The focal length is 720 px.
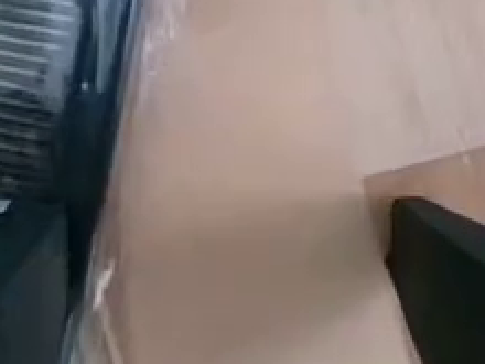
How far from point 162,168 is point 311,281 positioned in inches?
0.94

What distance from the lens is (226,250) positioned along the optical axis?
0.09 m

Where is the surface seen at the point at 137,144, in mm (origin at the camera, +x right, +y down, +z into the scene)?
(-13, -5, 88)

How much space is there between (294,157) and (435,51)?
0.071 feet

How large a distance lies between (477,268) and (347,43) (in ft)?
0.10

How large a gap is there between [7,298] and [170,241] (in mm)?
23

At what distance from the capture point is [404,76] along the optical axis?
3.54 inches

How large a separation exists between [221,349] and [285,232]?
1.7 centimetres

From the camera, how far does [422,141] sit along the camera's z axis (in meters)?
0.09

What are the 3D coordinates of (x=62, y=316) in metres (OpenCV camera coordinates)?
(-0.023, 0.017, 0.094)

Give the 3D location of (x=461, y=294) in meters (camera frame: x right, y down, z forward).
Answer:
(0.025, 0.012, 0.085)

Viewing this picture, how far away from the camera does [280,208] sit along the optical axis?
92 millimetres

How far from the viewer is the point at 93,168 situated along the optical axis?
0.286ft

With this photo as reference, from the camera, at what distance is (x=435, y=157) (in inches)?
3.65

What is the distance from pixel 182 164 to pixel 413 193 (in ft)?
0.10

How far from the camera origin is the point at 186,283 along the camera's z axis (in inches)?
3.64

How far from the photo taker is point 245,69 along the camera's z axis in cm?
8.8

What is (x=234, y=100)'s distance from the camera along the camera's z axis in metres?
0.09
